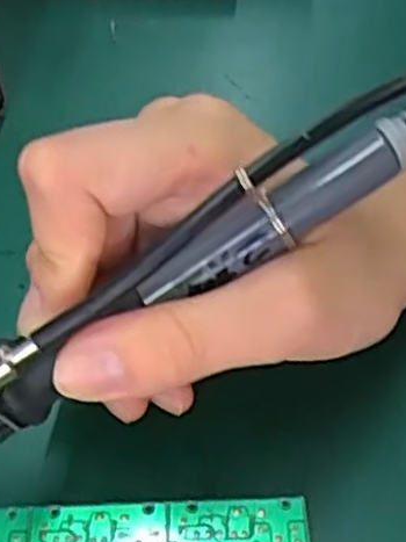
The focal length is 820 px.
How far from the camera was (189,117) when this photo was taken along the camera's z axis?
7.18 inches

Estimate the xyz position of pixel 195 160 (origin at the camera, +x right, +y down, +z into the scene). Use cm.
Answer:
(-0.2, -2.4, 18.1)

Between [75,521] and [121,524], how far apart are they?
1.1cm

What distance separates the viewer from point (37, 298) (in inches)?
7.19

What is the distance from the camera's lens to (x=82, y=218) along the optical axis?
17.2 cm

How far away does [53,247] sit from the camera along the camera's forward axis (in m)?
0.18

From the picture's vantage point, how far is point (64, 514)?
20.5 cm

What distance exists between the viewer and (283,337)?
0.18 meters

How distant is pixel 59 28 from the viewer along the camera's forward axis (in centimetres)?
34.8

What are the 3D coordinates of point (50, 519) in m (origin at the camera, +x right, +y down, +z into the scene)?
(-0.038, 0.063, 0.204)

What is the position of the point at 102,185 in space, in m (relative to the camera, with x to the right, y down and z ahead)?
(-0.021, -0.018, 0.170)

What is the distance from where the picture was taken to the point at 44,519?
20.4cm

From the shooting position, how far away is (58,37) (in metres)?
0.34
